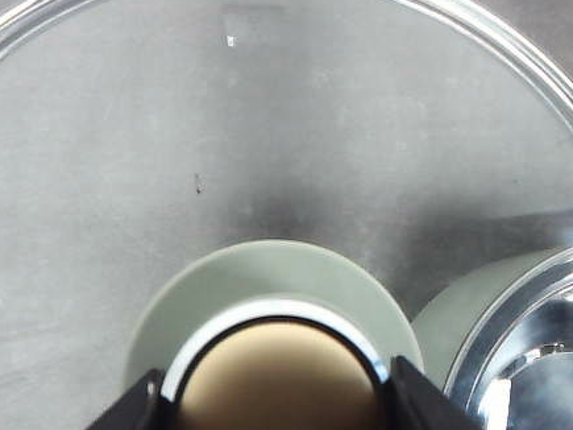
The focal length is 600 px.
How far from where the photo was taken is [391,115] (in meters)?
0.45

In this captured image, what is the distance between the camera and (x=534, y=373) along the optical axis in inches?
13.32

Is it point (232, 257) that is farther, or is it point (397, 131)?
point (397, 131)

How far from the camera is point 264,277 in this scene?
0.406 feet

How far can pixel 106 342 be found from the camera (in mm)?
405

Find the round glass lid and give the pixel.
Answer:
[112,184]

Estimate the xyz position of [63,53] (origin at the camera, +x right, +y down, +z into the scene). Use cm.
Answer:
(-16.6, -12.0, 45.2)

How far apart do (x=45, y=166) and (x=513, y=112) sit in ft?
1.13

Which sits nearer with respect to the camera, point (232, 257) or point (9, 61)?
point (232, 257)

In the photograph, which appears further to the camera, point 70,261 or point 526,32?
point 526,32

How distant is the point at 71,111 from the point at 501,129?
0.32m

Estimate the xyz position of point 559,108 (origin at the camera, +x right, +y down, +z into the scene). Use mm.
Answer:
(79, -31, 175)

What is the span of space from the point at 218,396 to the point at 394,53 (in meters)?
0.40

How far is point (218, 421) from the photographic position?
4.08 inches

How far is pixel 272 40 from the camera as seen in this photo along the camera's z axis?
45.9cm

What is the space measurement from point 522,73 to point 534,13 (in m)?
0.34

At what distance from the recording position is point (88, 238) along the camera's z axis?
0.42m

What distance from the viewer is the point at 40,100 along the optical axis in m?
0.44
